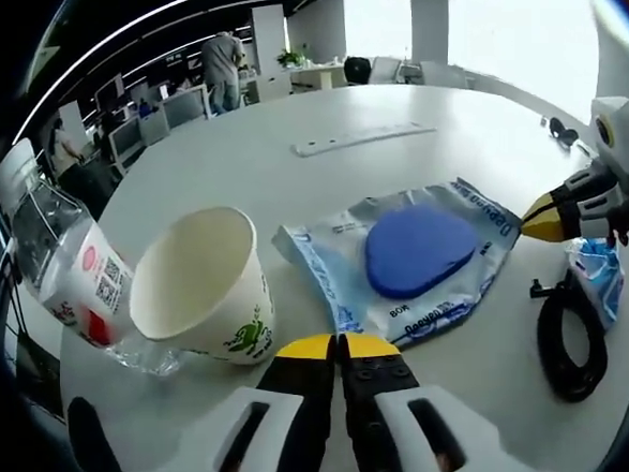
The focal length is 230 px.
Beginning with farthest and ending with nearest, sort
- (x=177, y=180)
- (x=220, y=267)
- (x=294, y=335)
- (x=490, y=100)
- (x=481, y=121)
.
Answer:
(x=490, y=100) > (x=481, y=121) > (x=177, y=180) > (x=294, y=335) > (x=220, y=267)

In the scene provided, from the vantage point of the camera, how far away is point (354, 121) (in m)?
0.425

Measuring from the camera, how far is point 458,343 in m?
0.117

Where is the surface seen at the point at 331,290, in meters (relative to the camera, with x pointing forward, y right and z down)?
(0.147, 0.011, 0.036)

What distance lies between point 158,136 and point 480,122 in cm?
238.2

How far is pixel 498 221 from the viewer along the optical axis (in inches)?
6.59

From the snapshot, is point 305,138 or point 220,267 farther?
point 305,138

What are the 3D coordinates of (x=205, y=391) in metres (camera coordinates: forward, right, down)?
(0.115, -0.077, 0.104)

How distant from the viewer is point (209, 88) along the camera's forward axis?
1786 millimetres

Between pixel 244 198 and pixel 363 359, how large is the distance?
0.754 ft

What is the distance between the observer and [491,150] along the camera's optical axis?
312 mm

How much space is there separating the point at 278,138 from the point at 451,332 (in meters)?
0.401

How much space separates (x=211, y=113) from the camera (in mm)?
1736

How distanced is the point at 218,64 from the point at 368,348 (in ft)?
8.530

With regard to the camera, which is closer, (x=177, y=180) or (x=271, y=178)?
(x=271, y=178)

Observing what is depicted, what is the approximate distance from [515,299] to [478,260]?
51mm

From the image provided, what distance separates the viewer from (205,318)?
0.073 metres

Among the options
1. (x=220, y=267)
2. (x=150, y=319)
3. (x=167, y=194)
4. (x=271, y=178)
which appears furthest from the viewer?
(x=167, y=194)

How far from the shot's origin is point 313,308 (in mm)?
154

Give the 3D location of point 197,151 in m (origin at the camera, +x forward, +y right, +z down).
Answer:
(0.434, -0.263, -0.186)

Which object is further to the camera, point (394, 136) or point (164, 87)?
point (164, 87)

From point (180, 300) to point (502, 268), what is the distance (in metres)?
0.244

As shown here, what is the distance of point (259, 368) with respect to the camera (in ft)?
0.415
